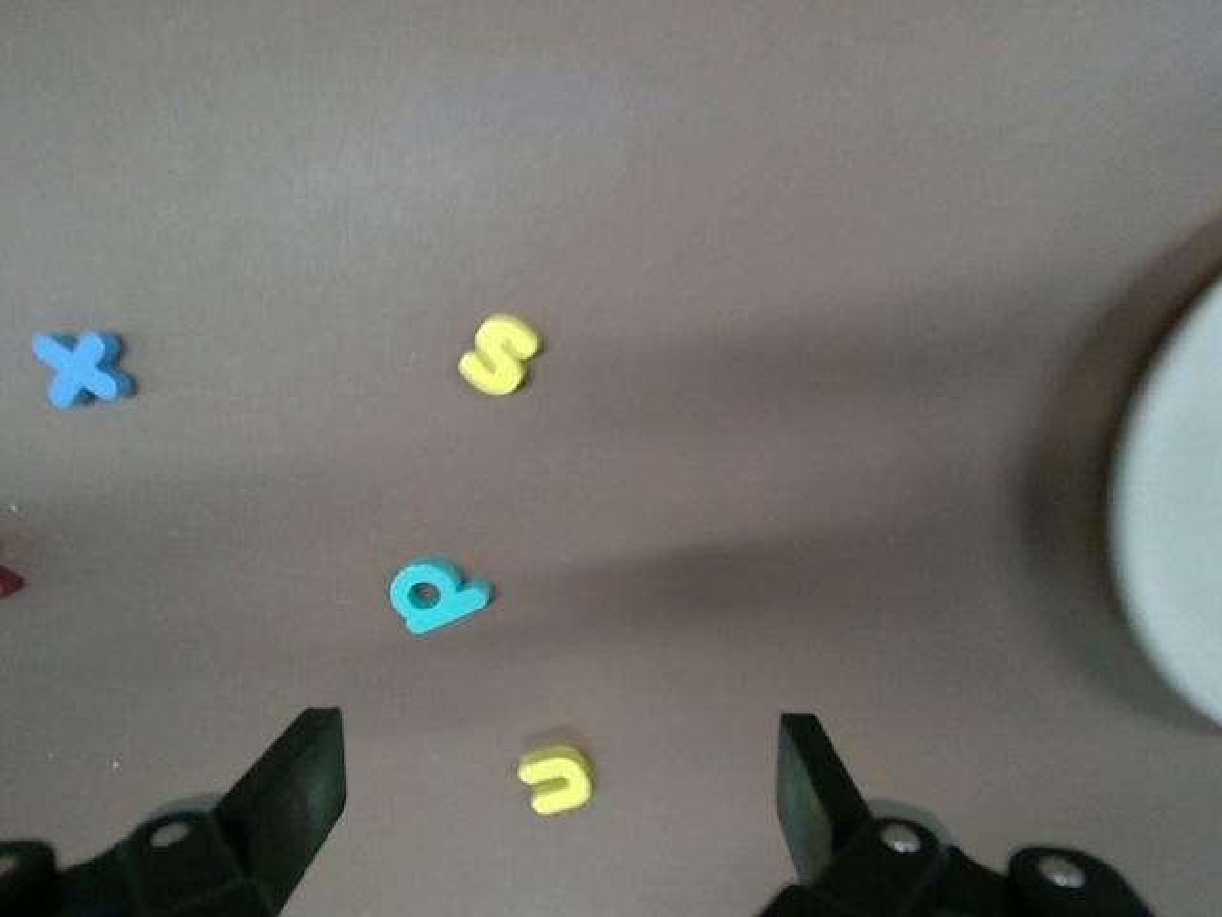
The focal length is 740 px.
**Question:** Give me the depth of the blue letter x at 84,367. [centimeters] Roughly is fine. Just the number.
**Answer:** 24

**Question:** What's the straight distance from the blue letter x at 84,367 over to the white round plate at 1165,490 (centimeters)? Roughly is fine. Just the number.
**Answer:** 36

